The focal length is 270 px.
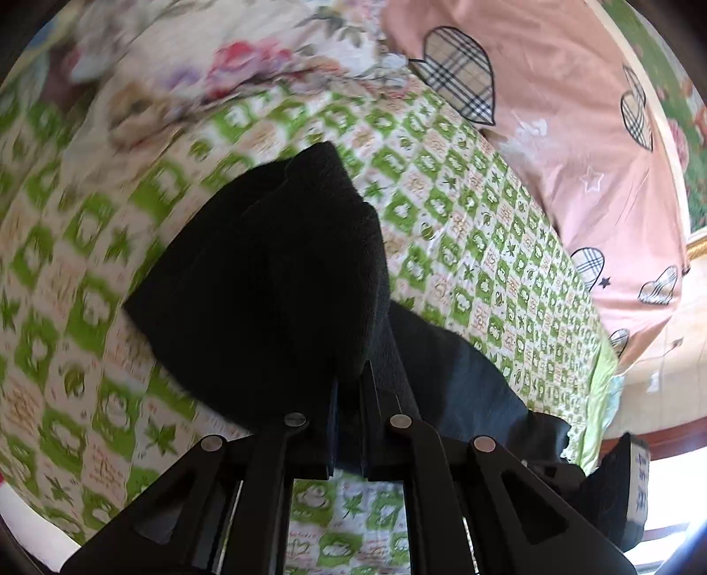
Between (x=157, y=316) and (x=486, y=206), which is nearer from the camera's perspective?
(x=157, y=316)

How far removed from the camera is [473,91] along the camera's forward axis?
31.9 cm

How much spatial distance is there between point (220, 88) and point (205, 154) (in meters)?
0.074

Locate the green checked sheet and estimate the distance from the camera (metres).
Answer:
(486, 247), 0.356 metres

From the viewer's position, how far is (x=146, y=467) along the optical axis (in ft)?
0.382

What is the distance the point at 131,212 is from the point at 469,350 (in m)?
0.325

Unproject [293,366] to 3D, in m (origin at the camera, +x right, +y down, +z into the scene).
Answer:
(-0.031, 0.039, 0.148)

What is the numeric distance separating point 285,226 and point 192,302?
7.0cm

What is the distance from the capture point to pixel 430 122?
0.332 m

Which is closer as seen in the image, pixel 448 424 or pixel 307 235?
pixel 307 235

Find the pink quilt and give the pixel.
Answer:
(597, 147)

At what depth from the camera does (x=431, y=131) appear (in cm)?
33.0

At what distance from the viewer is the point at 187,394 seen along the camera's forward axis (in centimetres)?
14.7

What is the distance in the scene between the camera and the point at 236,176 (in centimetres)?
19.5

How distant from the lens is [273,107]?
215 mm

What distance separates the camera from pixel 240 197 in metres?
0.156

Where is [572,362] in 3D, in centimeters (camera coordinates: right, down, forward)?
(53.5, 15.4, 47.4)

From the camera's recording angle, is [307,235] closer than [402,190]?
Yes

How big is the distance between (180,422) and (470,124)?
1.810 feet
